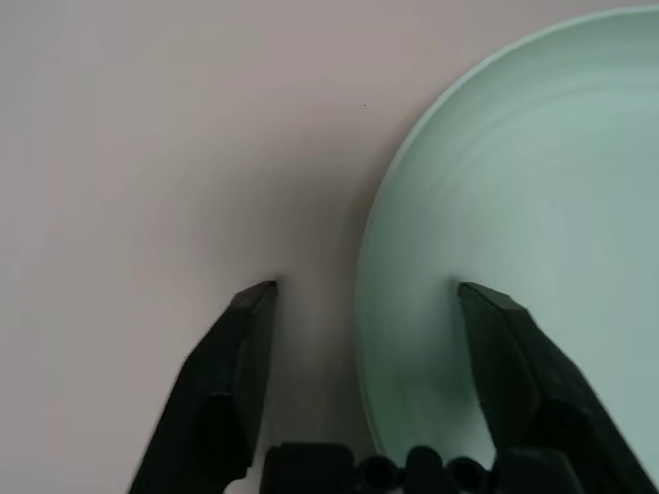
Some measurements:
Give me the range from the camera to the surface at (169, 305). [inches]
5.4in.
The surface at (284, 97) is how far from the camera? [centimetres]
14.9cm.
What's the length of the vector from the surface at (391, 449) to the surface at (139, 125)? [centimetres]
14.1cm.
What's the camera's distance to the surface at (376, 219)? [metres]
0.135m.
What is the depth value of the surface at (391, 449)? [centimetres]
11.9cm.
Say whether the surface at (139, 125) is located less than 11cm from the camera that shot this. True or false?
False.
